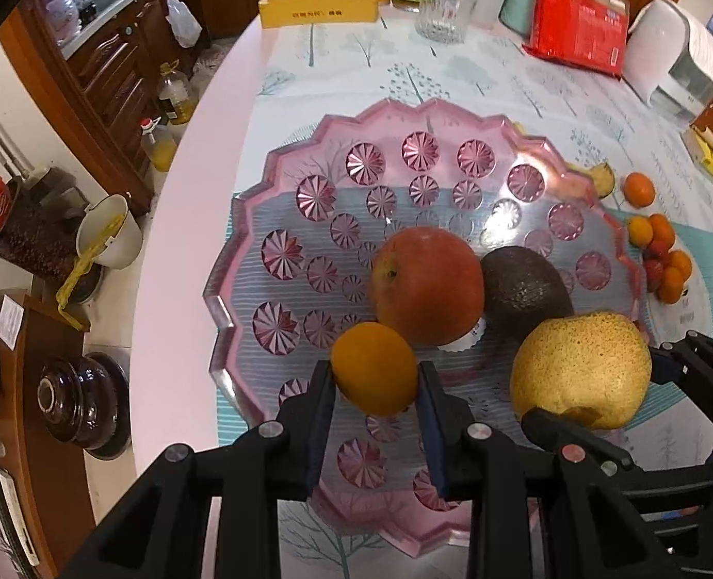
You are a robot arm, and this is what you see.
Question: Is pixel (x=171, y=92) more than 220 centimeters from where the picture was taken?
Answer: no

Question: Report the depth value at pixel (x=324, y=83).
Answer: 29.8 centimeters

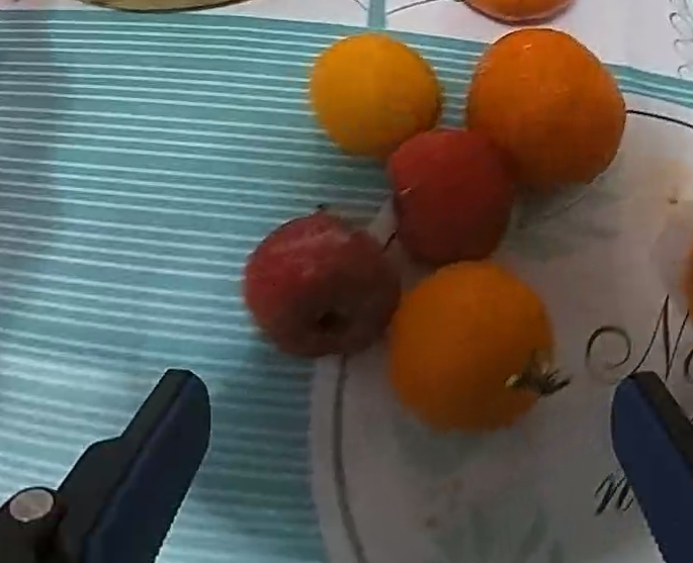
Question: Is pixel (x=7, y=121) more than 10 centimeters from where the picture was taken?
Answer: yes

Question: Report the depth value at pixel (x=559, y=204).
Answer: 17.5 centimeters

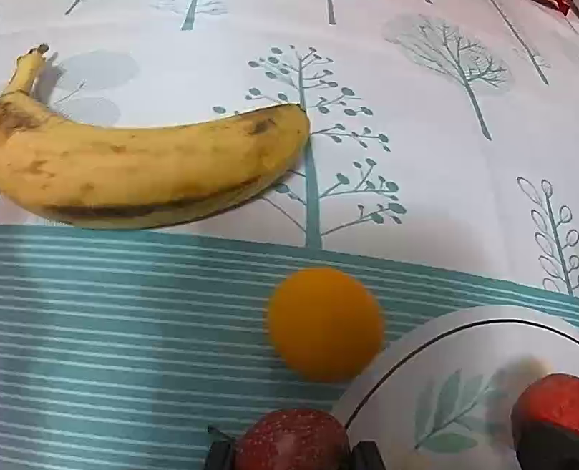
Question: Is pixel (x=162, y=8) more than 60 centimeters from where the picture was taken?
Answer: no

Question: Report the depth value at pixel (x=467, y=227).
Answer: 18.4 centimeters

